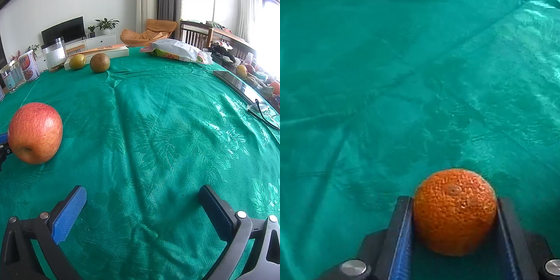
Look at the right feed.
How far does the green tablecloth near (352, 92) lie from the point of view of this shot? Report lengths in mm. Use a full sentence.

In camera coordinates, the green tablecloth near (352, 92) has a depth of 177 mm.

How far is the small orange mandarin near (455, 218) to the green tablecloth near (352, 92)? Report lengths in mm. Use a full sentence.

The distance from the small orange mandarin near (455, 218) to the green tablecloth near (352, 92) is 106 mm.

Any idea how wide the small orange mandarin near (455, 218) is? Report lengths in mm. Use a full sentence.

The span of the small orange mandarin near (455, 218) from edge to edge is 29 mm.

